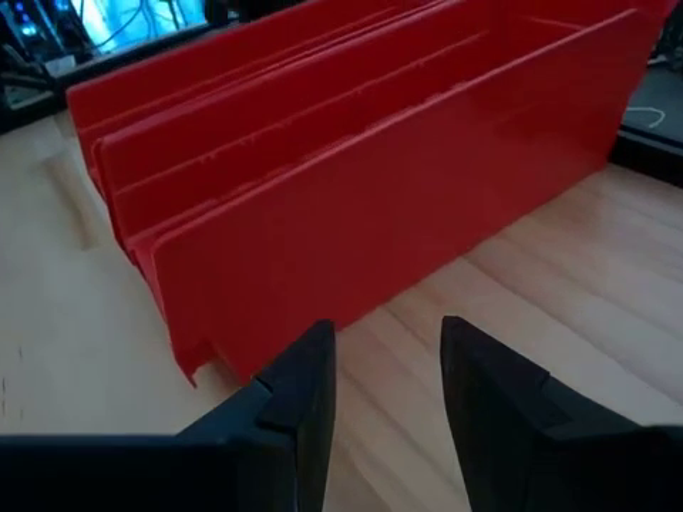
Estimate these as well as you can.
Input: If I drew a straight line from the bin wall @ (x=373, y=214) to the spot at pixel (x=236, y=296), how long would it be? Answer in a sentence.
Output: The distance of the bin wall @ (x=373, y=214) from the spot at pixel (x=236, y=296) is about 2.6 in.
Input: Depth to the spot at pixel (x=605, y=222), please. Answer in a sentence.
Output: Looking through the camera, the spot at pixel (x=605, y=222) is about 10.3 in away.
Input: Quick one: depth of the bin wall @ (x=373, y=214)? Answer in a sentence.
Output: The z-distance from the camera to the bin wall @ (x=373, y=214) is 7.8 in.
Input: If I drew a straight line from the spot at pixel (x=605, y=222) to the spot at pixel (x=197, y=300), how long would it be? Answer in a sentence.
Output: distance from the spot at pixel (x=605, y=222) to the spot at pixel (x=197, y=300) is roughly 8.8 in
